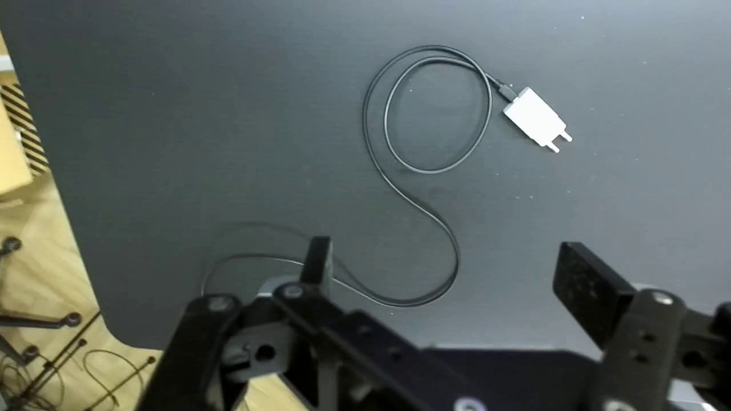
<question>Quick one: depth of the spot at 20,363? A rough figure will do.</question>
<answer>Roughly 211cm from the viewpoint.</answer>
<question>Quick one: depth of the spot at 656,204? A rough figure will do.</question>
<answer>Roughly 54cm from the viewpoint.</answer>
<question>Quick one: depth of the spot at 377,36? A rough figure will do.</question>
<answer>Roughly 51cm from the viewpoint.</answer>
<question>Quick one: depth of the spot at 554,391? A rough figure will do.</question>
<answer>Roughly 8cm from the viewpoint.</answer>
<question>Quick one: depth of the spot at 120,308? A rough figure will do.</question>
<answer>Roughly 78cm from the viewpoint.</answer>
